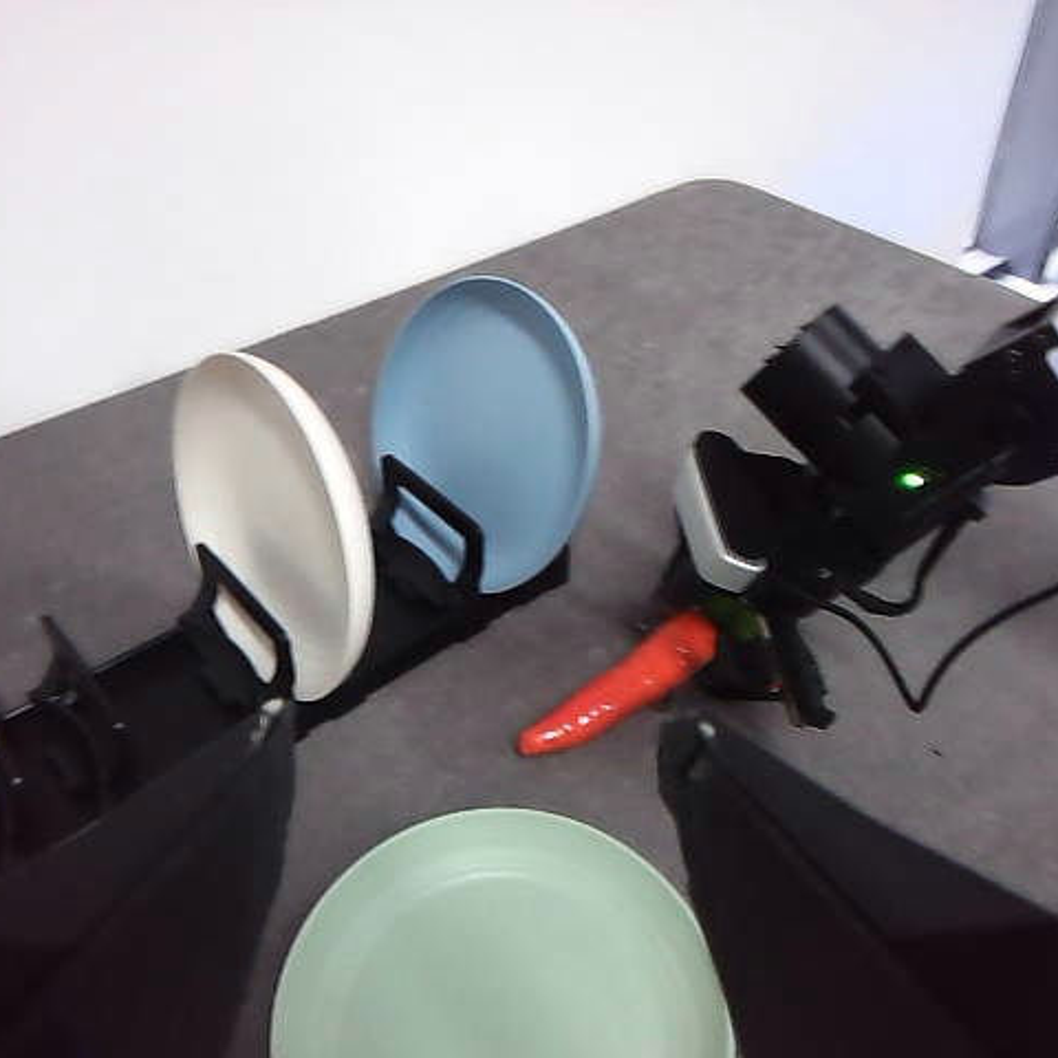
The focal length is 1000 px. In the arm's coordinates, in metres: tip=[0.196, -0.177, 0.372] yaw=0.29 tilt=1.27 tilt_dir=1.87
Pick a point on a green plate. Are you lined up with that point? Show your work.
Green plate: at (499, 937)
Going straight down, the gripper lands: below the picture
Gap right in the picture ≈ 0.001 m
Gap up in the picture ≈ 0.180 m
Picture right, in the arm's axes = (cos(yaw), sin(yaw)) = (cos(0.29), sin(0.29)) = (0.958, 0.286)
Picture up, in the arm's axes = (-sin(yaw), cos(yaw)) = (-0.286, 0.958)
Move = gap right * picture right + gap up * picture up = 0.001 * (0.958, 0.286) + 0.180 * (-0.286, 0.958) = (-0.051, 0.173) m
Target = tip + move = (0.196, -0.177) + (-0.051, 0.173) = (0.145, -0.004) m
Distance to move = sqrt((-0.051)^2 + 0.173^2) = 0.180 m
Lined up (within 0.02 m)? 0.180 >= 0.02, so no
